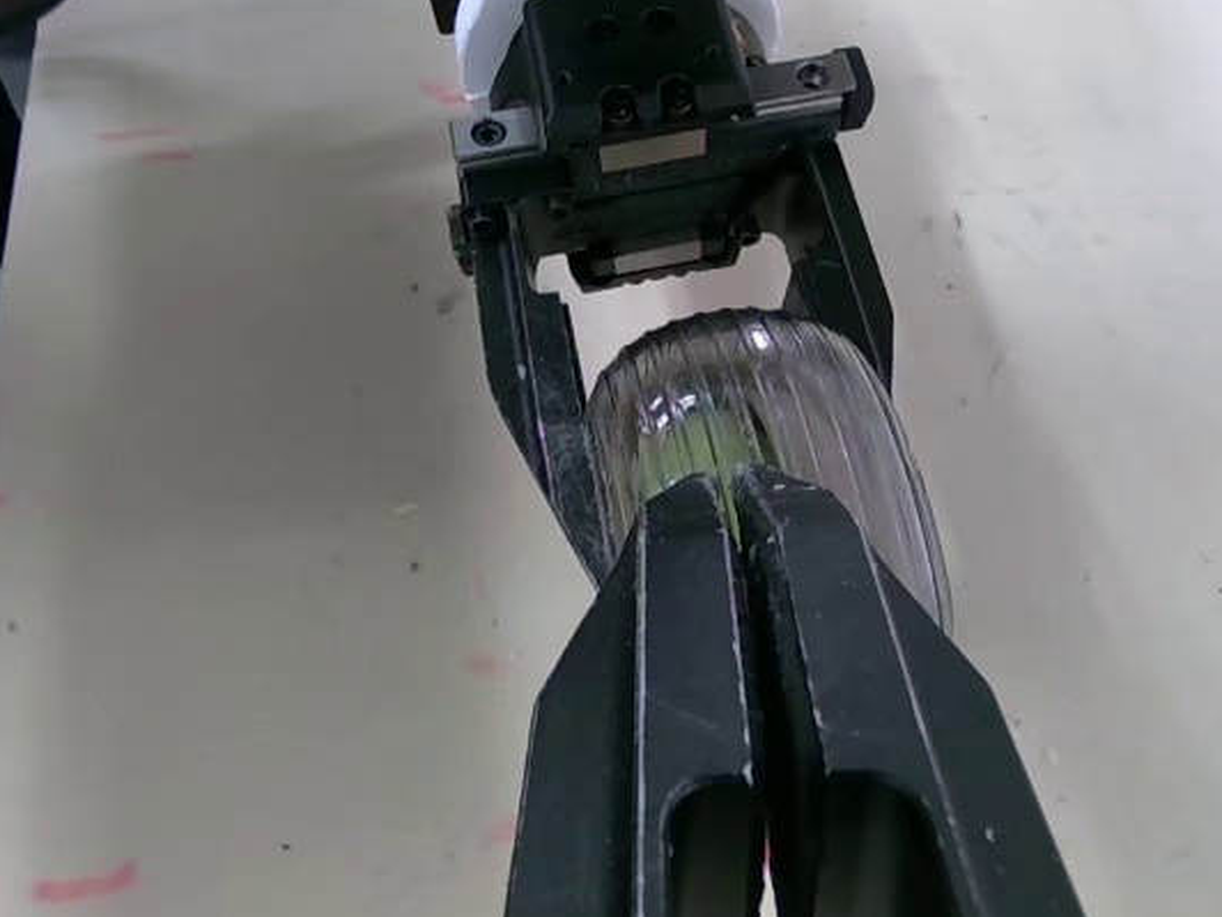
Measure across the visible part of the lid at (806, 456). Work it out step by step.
Actual size ≈ 4.9 cm
Edge pixels: (590, 404), (925, 485)
Size in pixels = √((925 − 590)² + (485 − 404)²) = 345 px
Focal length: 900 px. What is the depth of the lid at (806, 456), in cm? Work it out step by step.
Depth = focal length × actual size ÷ size in pixels = 900 × 4.9 ÷ 345 = 12.8 cm
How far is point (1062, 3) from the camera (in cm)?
30.3
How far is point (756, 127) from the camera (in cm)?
14.5
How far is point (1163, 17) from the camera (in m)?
0.302
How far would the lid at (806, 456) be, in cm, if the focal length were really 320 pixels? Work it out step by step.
Depth = focal length × actual size ÷ size in pixels = 320 × 4.9 ÷ 345 = 4.5 cm
